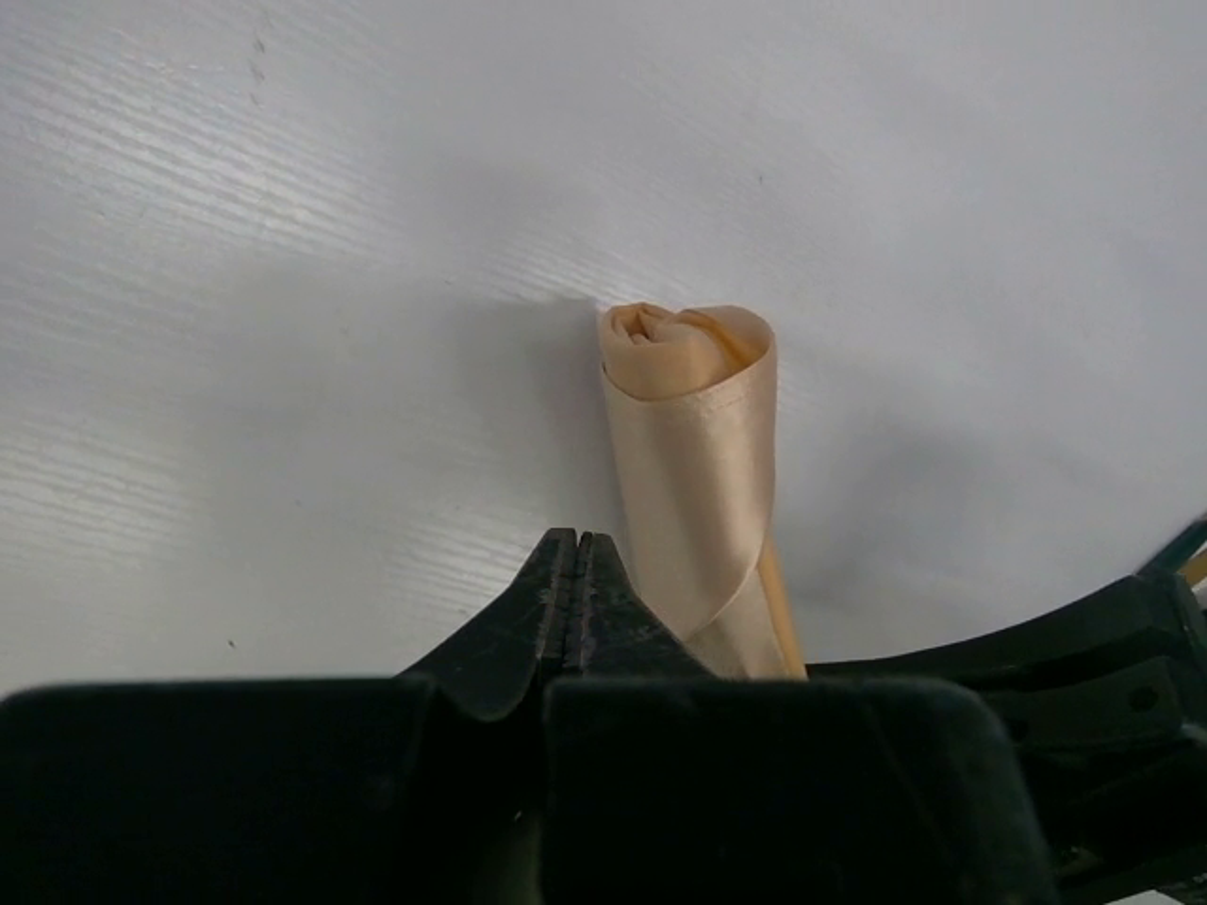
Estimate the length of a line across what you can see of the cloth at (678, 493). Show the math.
True size ~ 4.4 cm
Opposite edges: (623, 498), (772, 485)
Apparent size = sqrt((772 - 623)**2 + (498 - 485)**2) = 150 px
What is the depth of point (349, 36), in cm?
22.5
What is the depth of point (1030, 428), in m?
0.39
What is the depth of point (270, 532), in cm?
25.1
